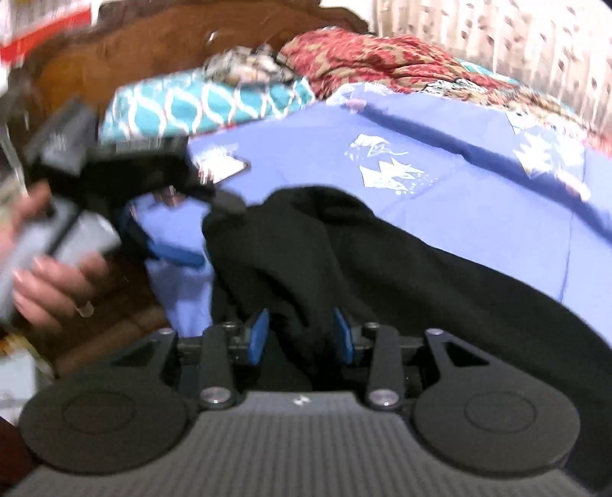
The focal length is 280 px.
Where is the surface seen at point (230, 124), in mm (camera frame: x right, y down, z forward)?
(-193, -324, 676)

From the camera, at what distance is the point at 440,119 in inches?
19.38

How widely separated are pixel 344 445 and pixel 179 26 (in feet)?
3.637

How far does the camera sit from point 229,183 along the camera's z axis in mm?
411

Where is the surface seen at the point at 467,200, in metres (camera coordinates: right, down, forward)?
(0.240, -0.073, 0.369)

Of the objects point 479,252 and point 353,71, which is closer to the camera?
point 479,252

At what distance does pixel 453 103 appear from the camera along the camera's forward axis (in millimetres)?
508

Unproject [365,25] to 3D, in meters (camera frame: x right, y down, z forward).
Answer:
(0.338, -1.251, 1.210)

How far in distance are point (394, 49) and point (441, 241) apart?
30.91 inches

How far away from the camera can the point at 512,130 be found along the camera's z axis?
0.404 metres

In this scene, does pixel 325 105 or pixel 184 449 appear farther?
pixel 325 105

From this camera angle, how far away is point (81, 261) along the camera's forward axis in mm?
148

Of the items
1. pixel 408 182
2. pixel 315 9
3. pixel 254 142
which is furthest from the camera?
pixel 315 9

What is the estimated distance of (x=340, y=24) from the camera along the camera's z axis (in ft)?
3.694

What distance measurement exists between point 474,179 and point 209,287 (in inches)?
17.37

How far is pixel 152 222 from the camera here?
0.342 m

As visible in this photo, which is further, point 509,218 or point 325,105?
point 325,105

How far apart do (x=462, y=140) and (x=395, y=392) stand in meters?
0.518

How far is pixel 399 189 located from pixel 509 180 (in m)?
0.223

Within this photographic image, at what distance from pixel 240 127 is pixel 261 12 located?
2.311 ft

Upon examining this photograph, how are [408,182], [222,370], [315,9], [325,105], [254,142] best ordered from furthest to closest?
[315,9]
[325,105]
[254,142]
[408,182]
[222,370]

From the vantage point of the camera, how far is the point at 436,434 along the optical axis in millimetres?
43

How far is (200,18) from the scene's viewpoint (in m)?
0.714
